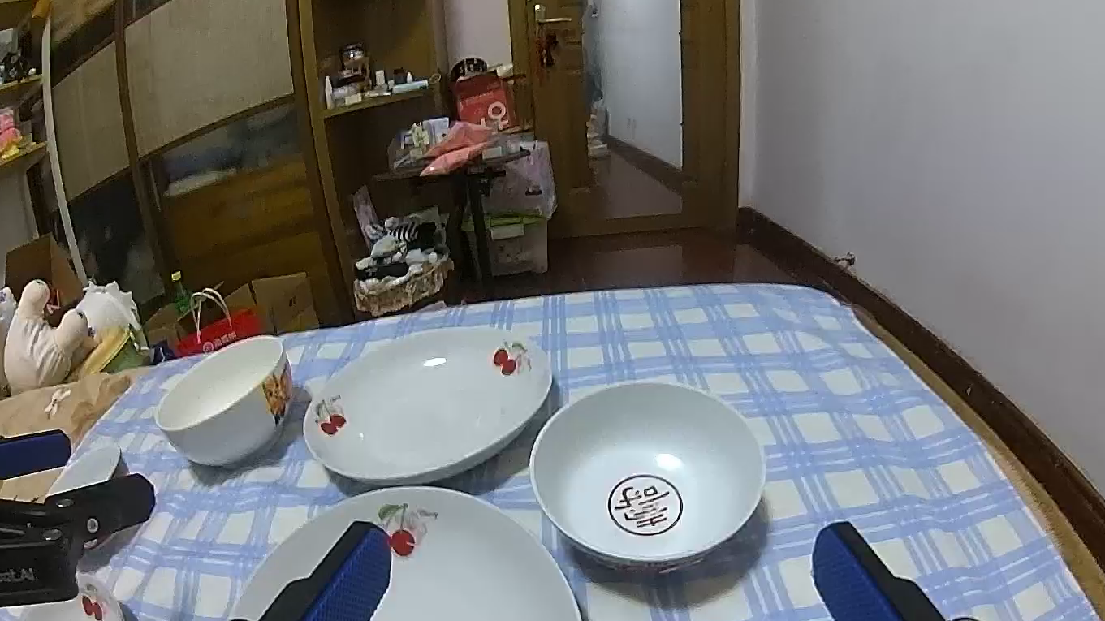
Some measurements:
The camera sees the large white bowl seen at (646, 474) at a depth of 28.4 centimetres.
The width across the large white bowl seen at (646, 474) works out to 11.1 centimetres.
